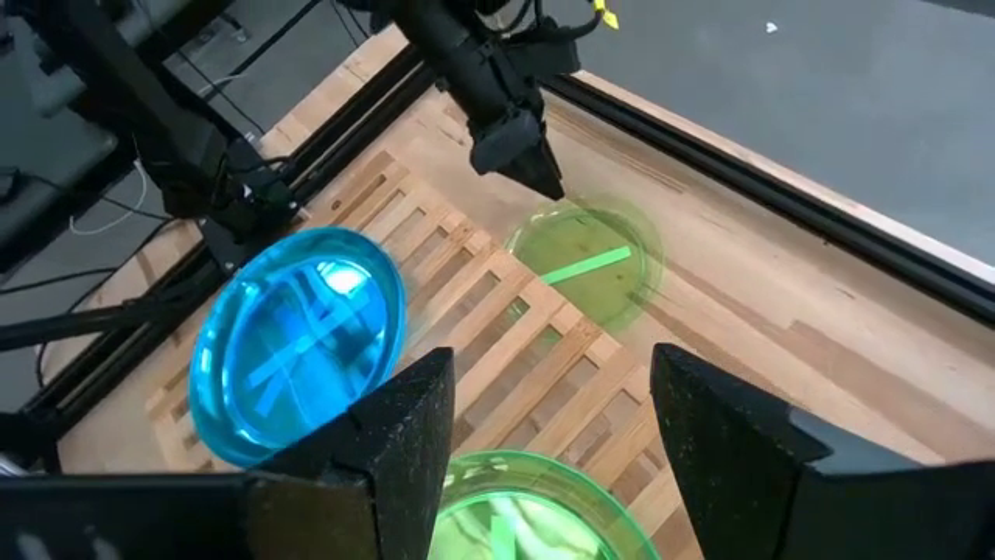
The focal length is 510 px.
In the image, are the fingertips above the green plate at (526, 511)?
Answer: Yes.
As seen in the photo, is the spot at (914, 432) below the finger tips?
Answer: Yes.
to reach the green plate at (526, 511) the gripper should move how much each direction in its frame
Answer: Left 2 mm / down 131 mm / forward 90 mm.
